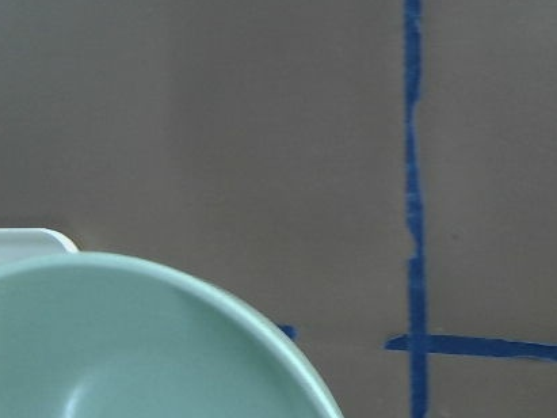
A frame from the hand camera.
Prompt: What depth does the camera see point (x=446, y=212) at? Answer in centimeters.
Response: Close to 33.7 centimeters.

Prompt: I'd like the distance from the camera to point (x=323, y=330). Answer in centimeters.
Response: Estimated at 36.6 centimeters.

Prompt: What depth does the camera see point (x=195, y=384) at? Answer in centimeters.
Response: It's about 19.0 centimeters away.

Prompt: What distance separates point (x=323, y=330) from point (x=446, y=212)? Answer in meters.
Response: That's roughly 0.099 meters.

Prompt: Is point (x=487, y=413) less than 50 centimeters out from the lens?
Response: yes

